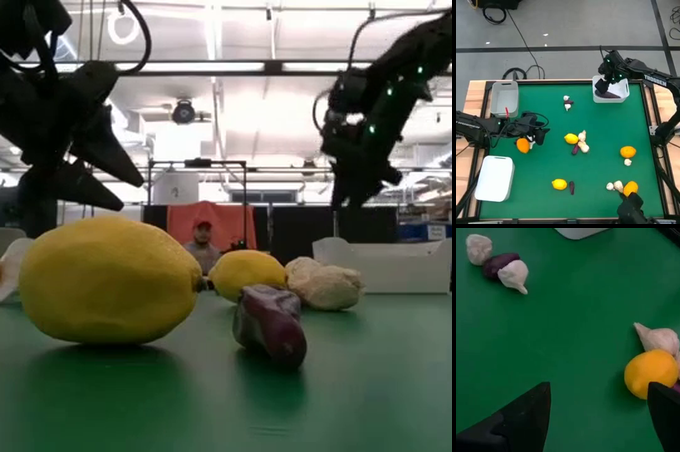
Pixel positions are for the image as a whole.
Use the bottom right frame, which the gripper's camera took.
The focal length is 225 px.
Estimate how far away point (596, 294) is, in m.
0.323
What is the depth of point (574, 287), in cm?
31.4
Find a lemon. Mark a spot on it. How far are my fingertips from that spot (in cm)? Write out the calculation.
Where the fingertips would meet: at (602, 393), depth: about 11.0 cm
Lemon: at (651, 372), depth: about 21.9 cm
Forward = object depth - fingertip depth = 21.9 - 11.0 = 10.9 cm
Right of the fingertips: about 5.8 cm
Down from the fingertips: about -0.2 cm
Distance = sqrt(forward^2 + right^2 + down^2) = sqrt(10.9^2 + 5.8^2 + (-0.2)^2) = 12.3 cm
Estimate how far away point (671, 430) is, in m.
0.083
